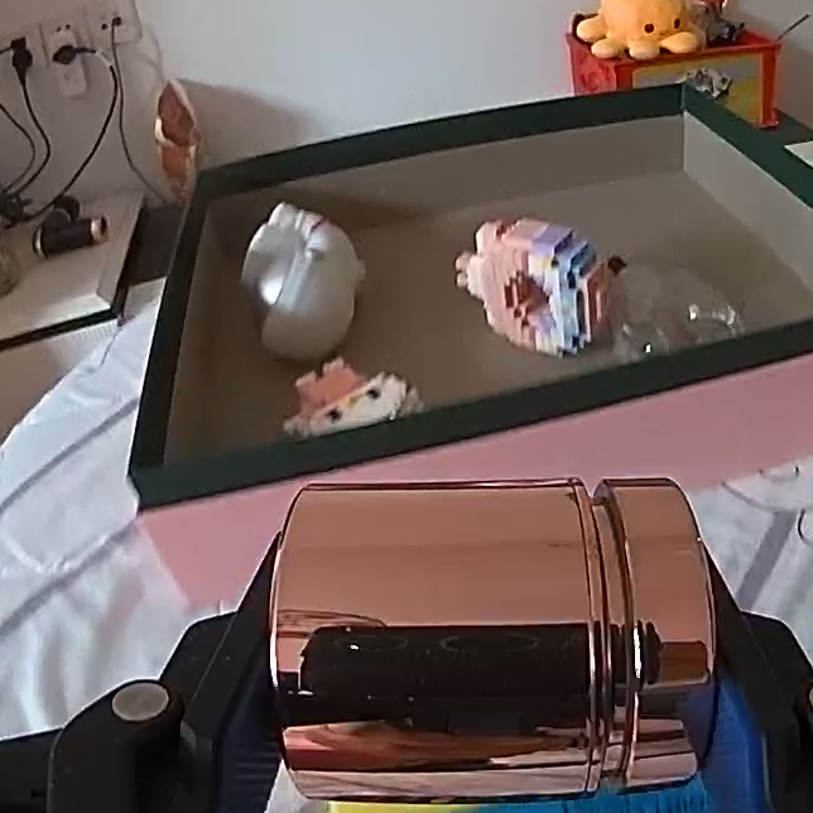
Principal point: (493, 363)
What is the position of the white figurine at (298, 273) expressed in the camera frame? Axes: x forward, y left, z up. Answer in m. (0.308, 0.074, 0.031)
Suppose the camera sits at the origin with axes x forward, y left, z up. Where, in m, is the rose-gold canister? (0.084, 0.001, -0.033)
